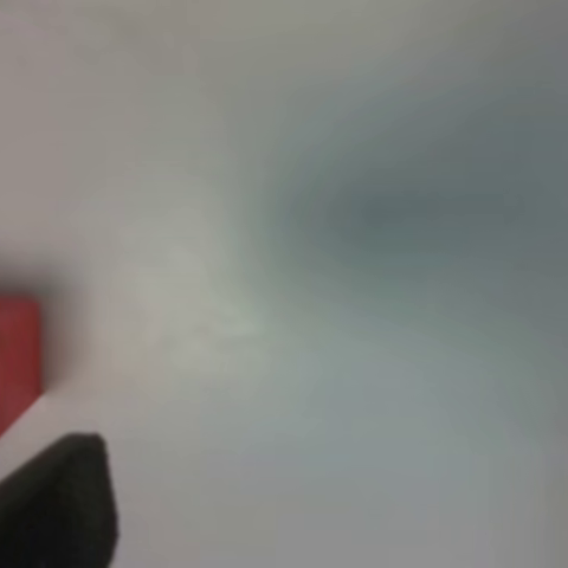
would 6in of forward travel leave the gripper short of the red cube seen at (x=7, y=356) no
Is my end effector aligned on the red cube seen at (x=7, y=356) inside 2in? no
